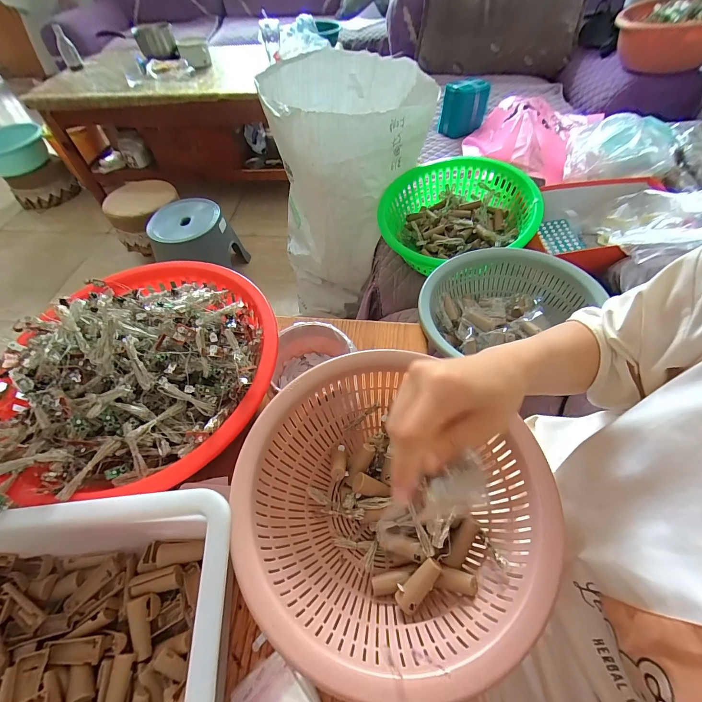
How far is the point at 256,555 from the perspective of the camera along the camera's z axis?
0.932 ft

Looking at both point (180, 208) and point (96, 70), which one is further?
point (96, 70)

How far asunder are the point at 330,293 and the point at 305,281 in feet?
0.285

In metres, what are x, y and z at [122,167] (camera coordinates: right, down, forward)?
(-1.048, -0.841, 1.526)

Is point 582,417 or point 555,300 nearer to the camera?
point 582,417

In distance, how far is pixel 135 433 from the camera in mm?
336

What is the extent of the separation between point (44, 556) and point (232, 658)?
8.39 inches

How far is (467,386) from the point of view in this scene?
0.647 ft

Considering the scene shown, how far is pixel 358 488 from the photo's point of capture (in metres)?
0.363

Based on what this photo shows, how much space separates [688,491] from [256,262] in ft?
4.869

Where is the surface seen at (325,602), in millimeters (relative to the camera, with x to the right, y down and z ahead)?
(-24, 236, 313)

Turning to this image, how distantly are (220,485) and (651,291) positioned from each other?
448 mm

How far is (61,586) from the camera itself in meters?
0.331

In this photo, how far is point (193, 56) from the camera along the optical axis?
142.3 centimetres

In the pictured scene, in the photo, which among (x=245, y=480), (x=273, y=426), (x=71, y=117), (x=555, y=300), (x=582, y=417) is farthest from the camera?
(x=71, y=117)

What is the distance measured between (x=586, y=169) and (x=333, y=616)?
3.197 feet

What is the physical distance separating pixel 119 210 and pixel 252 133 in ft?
2.338

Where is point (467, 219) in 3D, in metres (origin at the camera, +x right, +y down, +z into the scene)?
(0.259, -0.293, 0.741)

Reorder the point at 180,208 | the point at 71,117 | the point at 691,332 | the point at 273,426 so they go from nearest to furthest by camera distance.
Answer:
1. the point at 691,332
2. the point at 273,426
3. the point at 180,208
4. the point at 71,117

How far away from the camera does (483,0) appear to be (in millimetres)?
1153

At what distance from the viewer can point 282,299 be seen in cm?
136.2

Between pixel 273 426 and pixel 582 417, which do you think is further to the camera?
pixel 582 417

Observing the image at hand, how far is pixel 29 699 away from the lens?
0.268 metres
